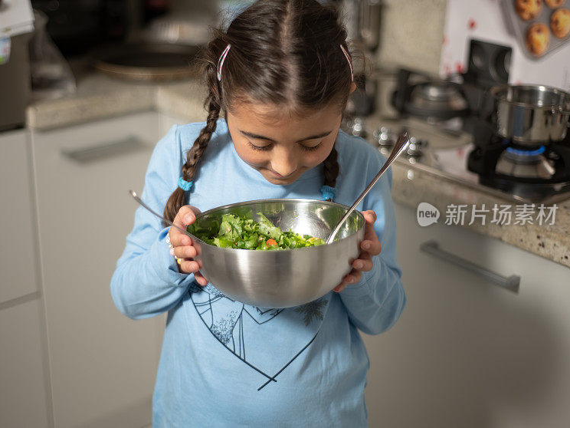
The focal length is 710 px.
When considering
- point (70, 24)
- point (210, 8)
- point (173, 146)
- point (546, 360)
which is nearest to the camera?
point (173, 146)

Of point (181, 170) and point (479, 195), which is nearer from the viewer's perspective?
point (181, 170)

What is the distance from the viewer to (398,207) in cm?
127

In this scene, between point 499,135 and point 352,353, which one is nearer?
point 352,353

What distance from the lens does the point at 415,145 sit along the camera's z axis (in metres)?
1.32

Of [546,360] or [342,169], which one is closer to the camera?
[342,169]

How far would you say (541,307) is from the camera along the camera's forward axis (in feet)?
3.62

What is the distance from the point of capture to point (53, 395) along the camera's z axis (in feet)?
5.43

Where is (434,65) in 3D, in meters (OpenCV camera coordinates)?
(0.36, -0.35, 1.69)

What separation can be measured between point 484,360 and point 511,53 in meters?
0.69

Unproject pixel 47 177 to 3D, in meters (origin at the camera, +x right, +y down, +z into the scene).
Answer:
(-0.51, -0.08, 1.50)

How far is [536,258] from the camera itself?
1095mm

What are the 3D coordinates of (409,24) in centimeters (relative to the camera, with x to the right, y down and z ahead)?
(30, -46, 171)

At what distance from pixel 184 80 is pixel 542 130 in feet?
2.75

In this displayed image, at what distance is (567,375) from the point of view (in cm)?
110

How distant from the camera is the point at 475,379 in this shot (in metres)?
1.23

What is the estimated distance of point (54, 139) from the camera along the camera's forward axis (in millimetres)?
1487

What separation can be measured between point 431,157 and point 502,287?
0.29 metres

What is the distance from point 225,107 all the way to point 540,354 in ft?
2.14

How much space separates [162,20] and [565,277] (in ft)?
4.49

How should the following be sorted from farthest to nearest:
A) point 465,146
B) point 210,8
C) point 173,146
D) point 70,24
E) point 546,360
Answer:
point 210,8, point 70,24, point 465,146, point 546,360, point 173,146

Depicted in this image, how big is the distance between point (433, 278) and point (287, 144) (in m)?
0.56

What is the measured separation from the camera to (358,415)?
991mm
